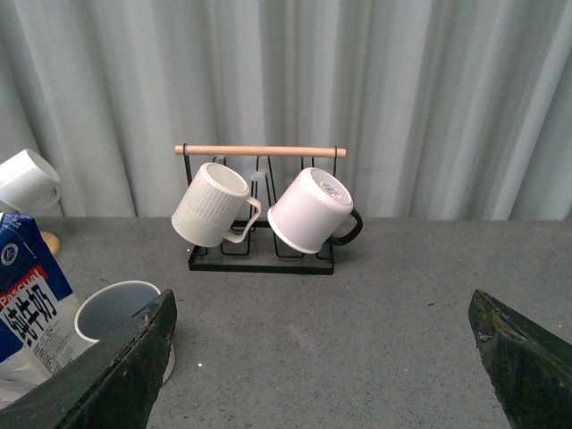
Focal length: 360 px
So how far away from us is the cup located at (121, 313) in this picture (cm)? I'd say 39.3 cm.
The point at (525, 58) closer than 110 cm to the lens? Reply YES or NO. YES.
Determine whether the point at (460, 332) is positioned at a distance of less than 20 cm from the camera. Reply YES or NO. NO.
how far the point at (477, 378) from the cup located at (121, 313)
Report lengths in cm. Looks like 40.4 cm.
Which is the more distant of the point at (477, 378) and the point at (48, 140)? The more distant is the point at (48, 140).
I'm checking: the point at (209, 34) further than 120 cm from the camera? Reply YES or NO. NO.
